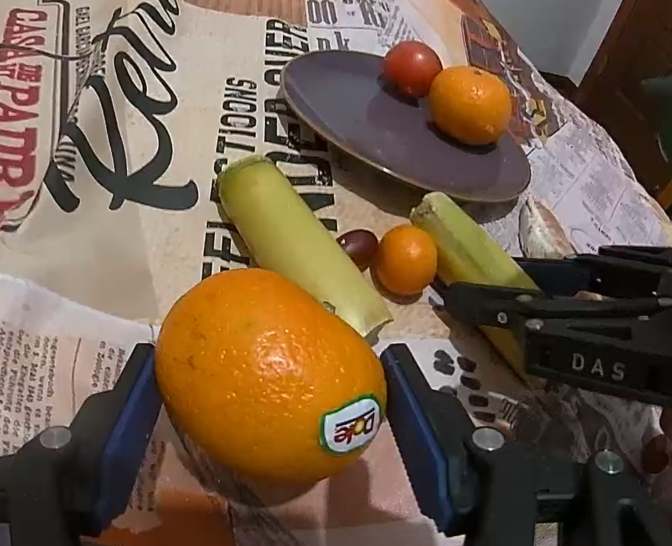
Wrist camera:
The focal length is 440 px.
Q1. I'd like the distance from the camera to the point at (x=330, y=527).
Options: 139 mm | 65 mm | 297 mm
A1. 139 mm

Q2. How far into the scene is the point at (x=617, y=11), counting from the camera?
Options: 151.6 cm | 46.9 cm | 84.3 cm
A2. 151.6 cm

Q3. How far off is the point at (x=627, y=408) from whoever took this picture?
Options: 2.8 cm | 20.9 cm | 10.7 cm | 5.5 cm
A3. 20.9 cm

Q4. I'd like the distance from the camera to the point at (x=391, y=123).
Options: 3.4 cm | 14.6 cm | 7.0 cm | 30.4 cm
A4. 30.4 cm

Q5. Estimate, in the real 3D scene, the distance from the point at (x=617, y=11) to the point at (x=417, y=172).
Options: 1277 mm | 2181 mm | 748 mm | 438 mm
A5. 2181 mm

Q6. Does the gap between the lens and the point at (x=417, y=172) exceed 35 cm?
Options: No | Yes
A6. No

